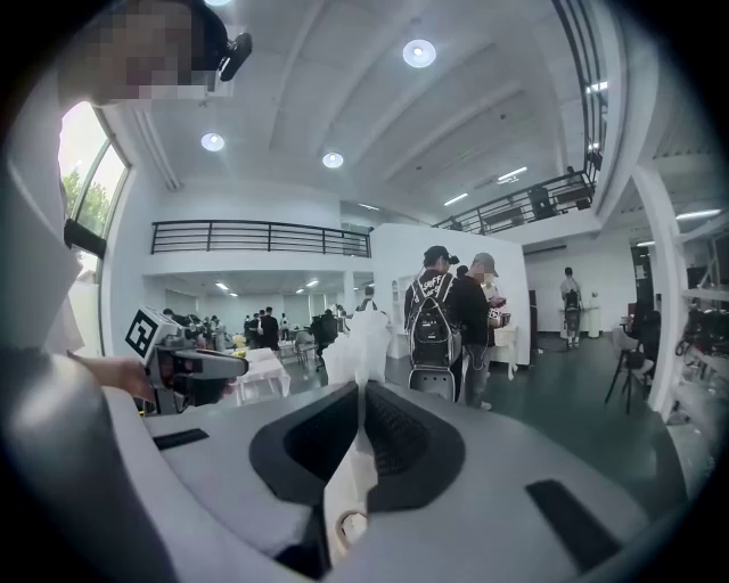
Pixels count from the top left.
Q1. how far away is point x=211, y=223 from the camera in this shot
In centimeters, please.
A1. 311.2

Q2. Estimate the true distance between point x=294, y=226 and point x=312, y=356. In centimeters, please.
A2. 351.8

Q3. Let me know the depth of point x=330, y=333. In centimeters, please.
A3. 382.5

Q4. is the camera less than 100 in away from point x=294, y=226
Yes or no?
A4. no

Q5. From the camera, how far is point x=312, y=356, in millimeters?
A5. 4249

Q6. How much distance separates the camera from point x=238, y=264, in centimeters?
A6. 340.1

